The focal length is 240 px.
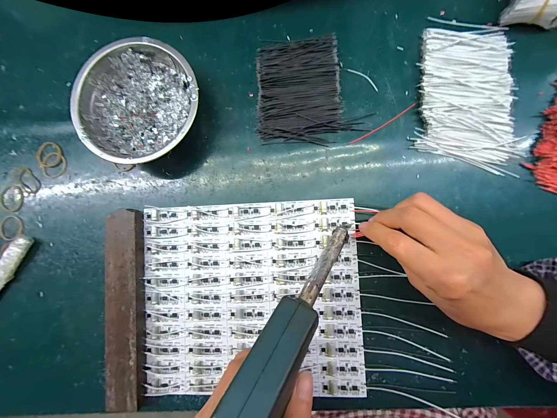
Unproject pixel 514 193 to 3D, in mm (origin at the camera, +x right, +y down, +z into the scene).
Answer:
(238, -16, 240)

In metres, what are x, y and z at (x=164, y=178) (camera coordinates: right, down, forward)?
(-0.128, -0.034, 0.268)

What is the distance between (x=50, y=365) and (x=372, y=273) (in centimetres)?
36.8

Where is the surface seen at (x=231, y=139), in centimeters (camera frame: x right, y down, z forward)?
(-5.3, -7.8, 26.8)

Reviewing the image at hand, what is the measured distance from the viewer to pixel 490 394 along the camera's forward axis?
0.225 m

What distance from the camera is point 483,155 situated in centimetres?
24.3

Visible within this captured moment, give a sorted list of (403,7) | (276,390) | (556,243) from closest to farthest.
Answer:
1. (276,390)
2. (556,243)
3. (403,7)

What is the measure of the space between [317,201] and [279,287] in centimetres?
9.8

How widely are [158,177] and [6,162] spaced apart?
17.8 cm

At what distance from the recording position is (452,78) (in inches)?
9.66

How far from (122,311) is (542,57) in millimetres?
508

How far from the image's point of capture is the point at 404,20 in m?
0.265

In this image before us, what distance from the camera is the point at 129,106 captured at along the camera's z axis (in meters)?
0.267

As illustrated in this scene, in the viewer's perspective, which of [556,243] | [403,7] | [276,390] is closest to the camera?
[276,390]

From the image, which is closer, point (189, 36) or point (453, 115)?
point (453, 115)

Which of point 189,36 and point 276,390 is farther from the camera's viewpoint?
point 189,36

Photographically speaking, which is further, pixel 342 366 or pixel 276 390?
pixel 342 366

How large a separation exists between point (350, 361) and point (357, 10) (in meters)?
0.378

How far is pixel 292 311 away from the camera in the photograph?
0.155 meters

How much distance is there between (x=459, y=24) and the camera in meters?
0.257

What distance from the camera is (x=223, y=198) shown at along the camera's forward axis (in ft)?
0.863

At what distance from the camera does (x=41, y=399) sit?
0.860 ft

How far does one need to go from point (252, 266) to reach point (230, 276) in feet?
0.084
